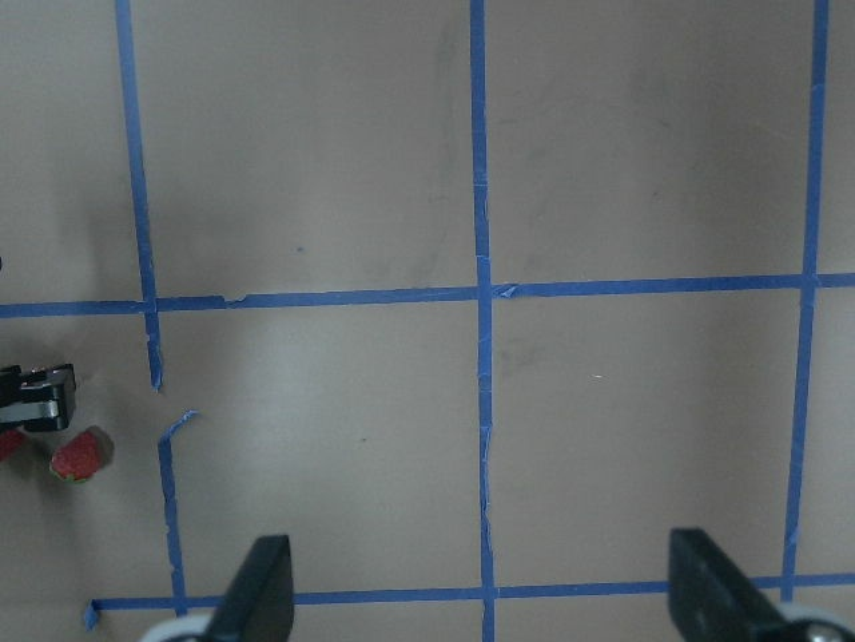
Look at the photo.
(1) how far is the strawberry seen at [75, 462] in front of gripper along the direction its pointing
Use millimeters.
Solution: Approximately 274 mm.
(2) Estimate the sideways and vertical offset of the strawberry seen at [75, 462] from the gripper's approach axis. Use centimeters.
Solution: Move 26.9 cm to the left and 7.1 cm down.
